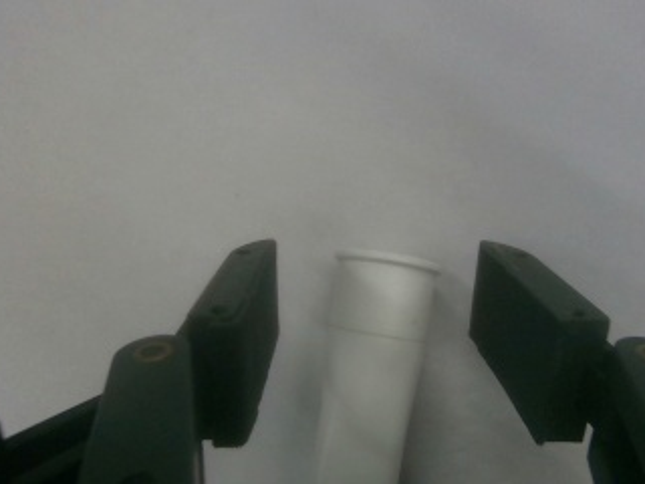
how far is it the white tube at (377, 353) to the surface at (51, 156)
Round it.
about 12 cm
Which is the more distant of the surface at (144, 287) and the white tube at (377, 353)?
the surface at (144, 287)
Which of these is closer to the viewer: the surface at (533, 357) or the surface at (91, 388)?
the surface at (533, 357)
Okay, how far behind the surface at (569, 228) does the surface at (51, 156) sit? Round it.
about 2 cm
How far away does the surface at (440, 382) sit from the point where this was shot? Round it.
about 12 cm
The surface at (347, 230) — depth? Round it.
about 13 cm
